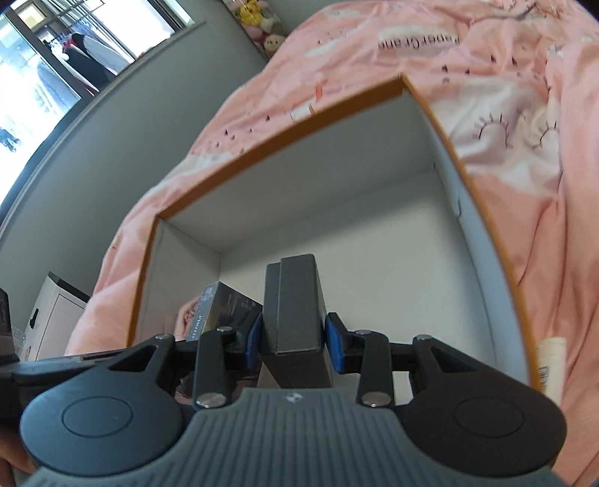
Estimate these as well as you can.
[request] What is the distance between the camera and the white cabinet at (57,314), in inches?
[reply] 21.9 in
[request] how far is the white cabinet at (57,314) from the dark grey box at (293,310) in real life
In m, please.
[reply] 0.788 m
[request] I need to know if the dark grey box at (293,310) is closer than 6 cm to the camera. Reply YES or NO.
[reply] NO
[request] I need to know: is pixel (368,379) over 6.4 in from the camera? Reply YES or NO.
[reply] NO
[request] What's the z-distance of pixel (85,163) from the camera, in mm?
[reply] 1034 mm
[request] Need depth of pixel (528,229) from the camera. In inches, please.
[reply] 7.1 in
